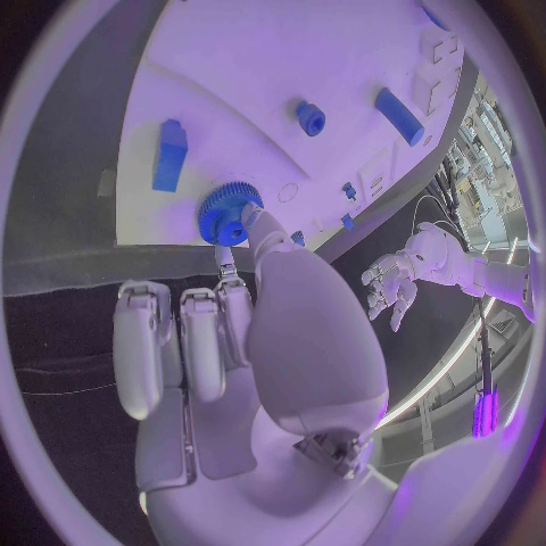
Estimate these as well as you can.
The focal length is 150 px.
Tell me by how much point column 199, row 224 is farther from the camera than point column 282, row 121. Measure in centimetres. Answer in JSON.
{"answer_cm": 4.9}
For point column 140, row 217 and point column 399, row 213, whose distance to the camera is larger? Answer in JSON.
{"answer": "point column 399, row 213"}
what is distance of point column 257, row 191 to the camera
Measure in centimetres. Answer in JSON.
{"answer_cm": 12.5}
